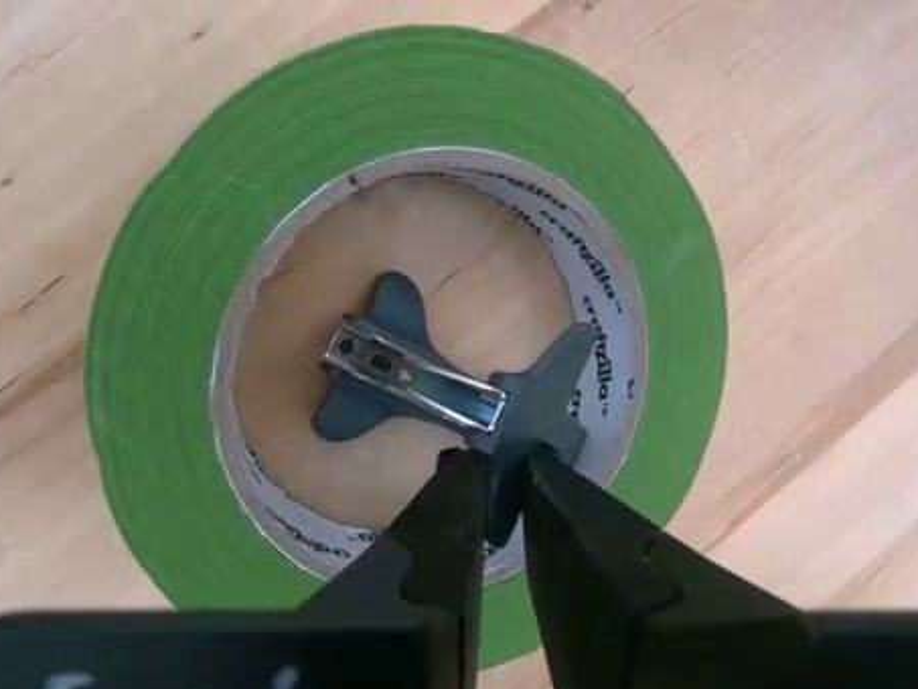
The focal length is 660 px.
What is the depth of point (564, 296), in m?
0.150
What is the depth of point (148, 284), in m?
0.100
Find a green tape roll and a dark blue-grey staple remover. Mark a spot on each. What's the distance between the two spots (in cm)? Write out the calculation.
Green tape roll: pixel (402, 90), depth ≈ 10.5 cm
Dark blue-grey staple remover: pixel (509, 416), depth ≈ 12.1 cm
Difference across the image ≈ 5.6 cm
Depth difference = 12.1 − 10.5 = 1.6 cm
Straight-line distance = √(difference across the image² + depth difference²) = √(5.6² + 1.6²) = 5.8 cm
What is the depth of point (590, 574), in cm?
7.0
